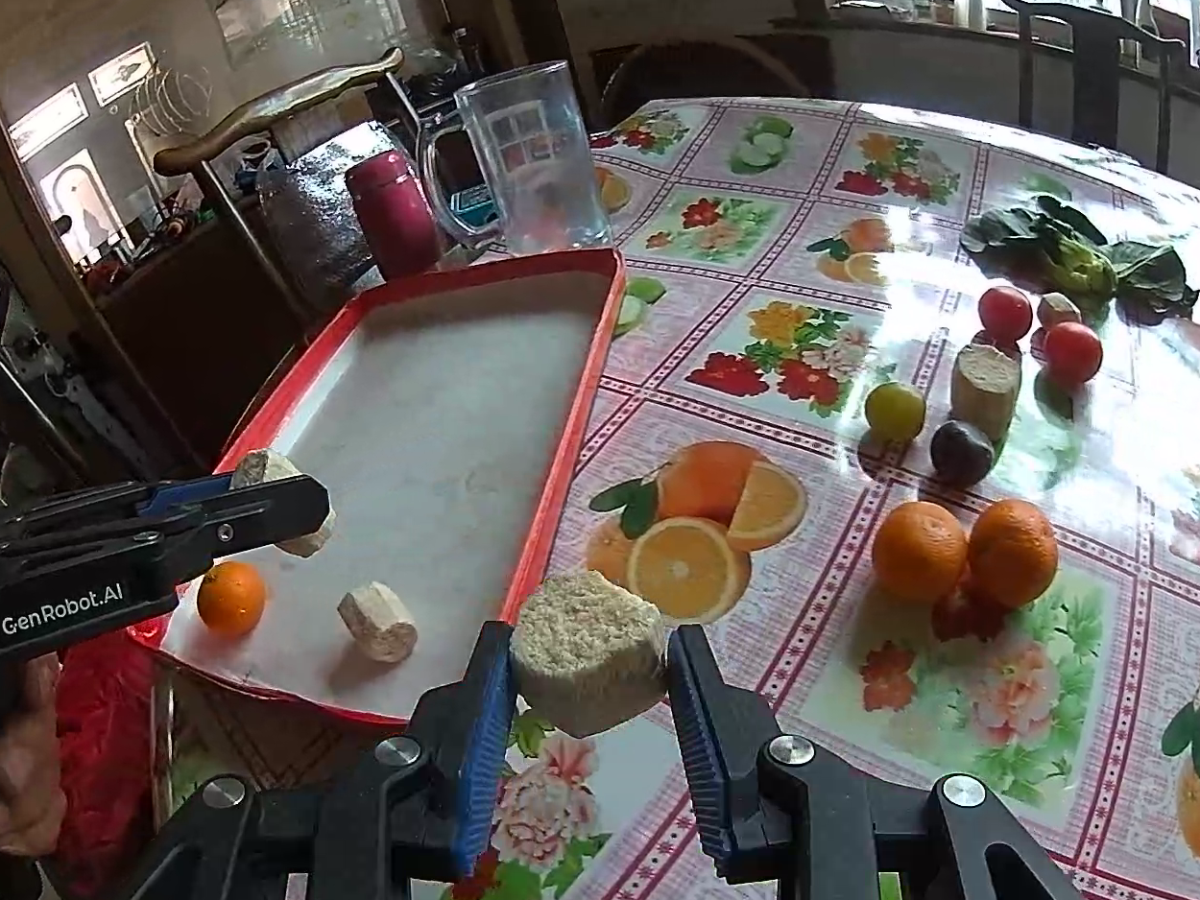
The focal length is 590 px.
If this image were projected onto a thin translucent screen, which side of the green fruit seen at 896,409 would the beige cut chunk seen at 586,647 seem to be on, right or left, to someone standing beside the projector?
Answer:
left
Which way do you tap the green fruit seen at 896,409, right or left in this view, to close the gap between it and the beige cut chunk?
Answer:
left
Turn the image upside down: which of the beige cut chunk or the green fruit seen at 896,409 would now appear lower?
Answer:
the green fruit
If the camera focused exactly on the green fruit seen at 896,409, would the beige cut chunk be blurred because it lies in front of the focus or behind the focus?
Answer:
in front of the focus
